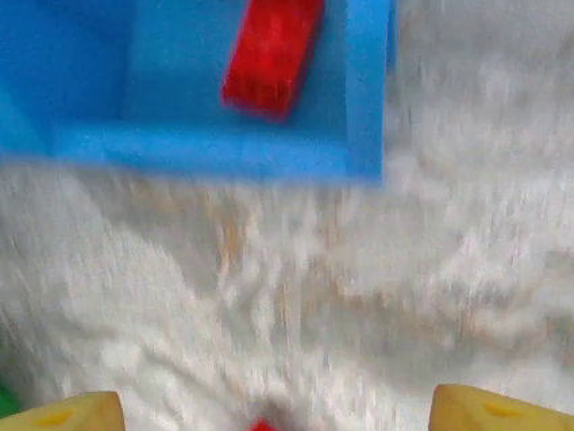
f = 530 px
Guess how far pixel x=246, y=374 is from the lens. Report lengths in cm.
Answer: 25.6 cm
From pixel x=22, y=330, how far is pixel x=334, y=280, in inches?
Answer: 6.9 in
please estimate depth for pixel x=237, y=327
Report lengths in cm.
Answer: 25.8 cm
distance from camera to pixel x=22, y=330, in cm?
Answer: 28.4 cm
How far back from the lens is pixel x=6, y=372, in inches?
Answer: 11.2 in
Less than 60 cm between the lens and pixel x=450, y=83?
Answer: Yes
